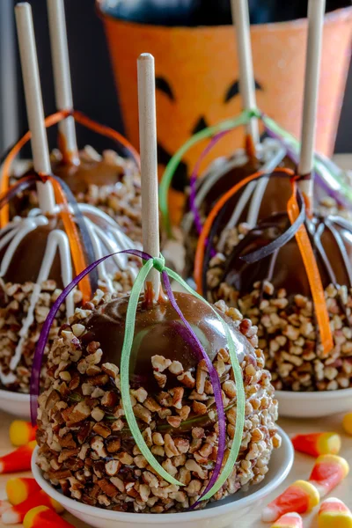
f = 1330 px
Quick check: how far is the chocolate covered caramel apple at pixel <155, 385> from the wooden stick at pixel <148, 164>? Looks like 7.7 centimetres.
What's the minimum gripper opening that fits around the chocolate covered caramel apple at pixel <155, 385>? Around 8.0 centimetres, I'd say.
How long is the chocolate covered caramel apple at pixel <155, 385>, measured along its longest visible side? About 15.8 centimetres.
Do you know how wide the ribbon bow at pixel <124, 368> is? Somewhere near 7.3 centimetres.
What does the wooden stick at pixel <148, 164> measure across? 0.6 centimetres or so.
